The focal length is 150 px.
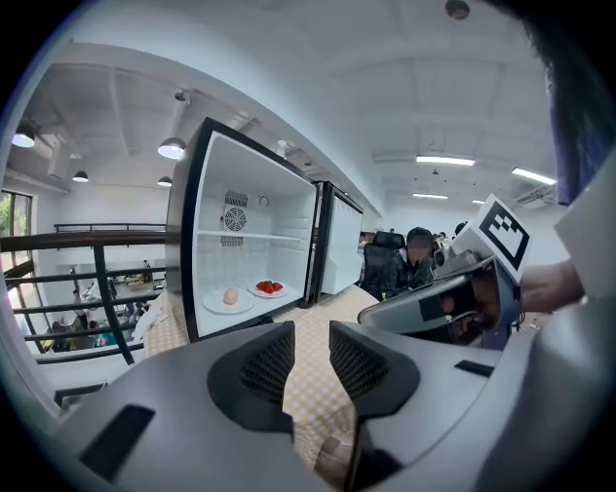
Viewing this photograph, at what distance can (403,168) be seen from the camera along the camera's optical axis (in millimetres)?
3664

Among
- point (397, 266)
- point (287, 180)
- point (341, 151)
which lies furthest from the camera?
point (341, 151)

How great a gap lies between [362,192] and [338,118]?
68.49 inches

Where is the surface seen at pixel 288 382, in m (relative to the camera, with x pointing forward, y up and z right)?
(0.235, -0.279, -0.042)

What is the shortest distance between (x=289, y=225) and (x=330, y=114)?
2371mm

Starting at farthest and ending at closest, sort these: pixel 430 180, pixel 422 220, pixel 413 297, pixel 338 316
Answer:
pixel 422 220
pixel 430 180
pixel 338 316
pixel 413 297

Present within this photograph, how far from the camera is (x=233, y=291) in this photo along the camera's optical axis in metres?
0.40

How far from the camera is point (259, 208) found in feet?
1.89

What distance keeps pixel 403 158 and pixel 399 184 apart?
1.73 metres

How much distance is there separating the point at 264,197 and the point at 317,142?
161.6 cm

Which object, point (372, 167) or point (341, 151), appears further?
point (372, 167)

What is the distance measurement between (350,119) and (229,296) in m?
3.36

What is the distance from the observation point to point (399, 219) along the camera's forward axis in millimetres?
5270

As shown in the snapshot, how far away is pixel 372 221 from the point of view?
5.76m

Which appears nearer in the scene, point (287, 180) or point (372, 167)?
point (287, 180)

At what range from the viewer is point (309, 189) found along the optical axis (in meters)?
0.52

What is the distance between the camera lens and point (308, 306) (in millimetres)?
548

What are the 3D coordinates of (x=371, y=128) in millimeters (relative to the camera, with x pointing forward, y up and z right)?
(2551, 2577, 1380)

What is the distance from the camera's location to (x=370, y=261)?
1.50 metres

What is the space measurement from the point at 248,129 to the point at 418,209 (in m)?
6.22

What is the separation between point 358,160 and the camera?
2.89 metres

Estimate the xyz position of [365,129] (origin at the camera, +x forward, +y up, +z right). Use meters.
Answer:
(2.617, 2.585, 1.267)

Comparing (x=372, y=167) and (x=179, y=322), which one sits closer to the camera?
(x=179, y=322)
